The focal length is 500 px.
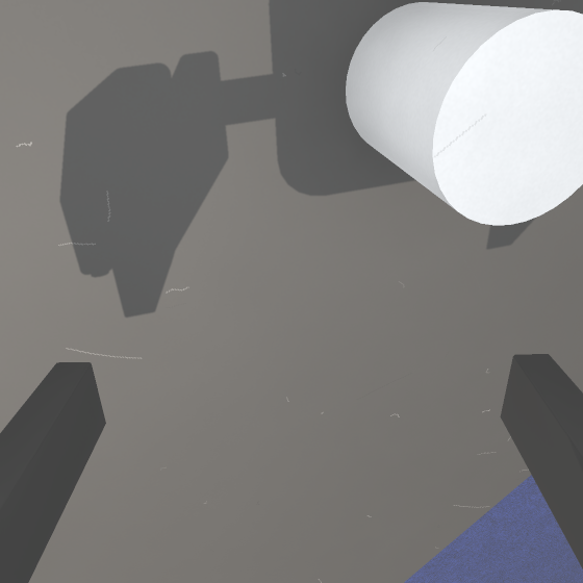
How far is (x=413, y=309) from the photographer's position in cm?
17.6

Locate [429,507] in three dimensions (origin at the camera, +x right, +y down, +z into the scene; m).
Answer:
(0.066, 0.103, 0.241)

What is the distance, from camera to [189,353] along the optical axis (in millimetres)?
165

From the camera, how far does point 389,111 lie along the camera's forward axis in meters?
0.107

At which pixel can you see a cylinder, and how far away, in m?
[476, 104], 0.088 m

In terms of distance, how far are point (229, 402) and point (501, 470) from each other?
0.142 metres

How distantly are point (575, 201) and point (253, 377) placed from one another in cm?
12.3

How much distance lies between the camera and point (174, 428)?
0.590 ft

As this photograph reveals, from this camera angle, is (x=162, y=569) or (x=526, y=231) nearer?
(x=526, y=231)

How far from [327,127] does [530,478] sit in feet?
5.355

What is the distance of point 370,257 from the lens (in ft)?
0.528

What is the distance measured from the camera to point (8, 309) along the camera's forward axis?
0.470 feet

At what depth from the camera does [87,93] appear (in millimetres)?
120

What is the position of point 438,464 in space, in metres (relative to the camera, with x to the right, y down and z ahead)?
(0.066, 0.077, 0.225)

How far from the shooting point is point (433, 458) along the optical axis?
0.728ft

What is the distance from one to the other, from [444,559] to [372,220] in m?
1.774

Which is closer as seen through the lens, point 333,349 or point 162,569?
point 333,349

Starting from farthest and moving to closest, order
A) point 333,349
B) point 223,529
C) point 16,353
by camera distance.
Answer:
point 223,529
point 333,349
point 16,353
